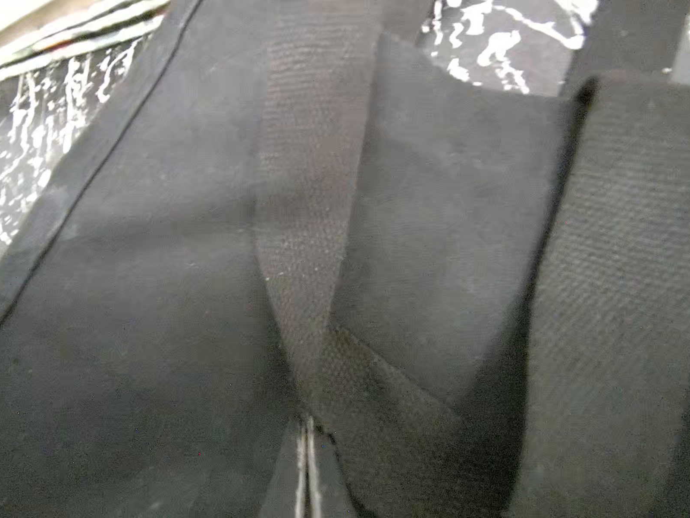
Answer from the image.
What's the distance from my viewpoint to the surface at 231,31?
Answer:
about 13.4 cm
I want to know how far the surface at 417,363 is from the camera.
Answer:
about 10.0 cm
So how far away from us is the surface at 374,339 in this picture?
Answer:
about 10.2 cm
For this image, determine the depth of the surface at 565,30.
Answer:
about 15.6 cm
